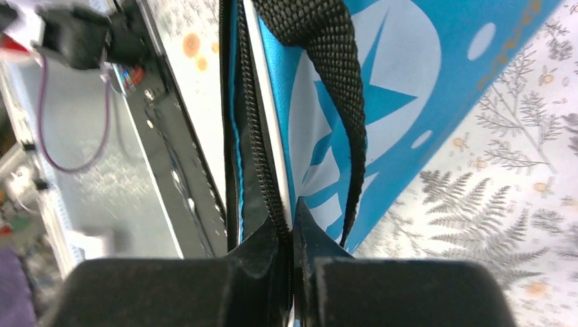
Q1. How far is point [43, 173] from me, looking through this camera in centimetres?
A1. about 75.2 cm

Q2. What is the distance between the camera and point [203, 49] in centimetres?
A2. about 47.9 cm

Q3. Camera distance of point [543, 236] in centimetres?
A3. about 29.9 cm

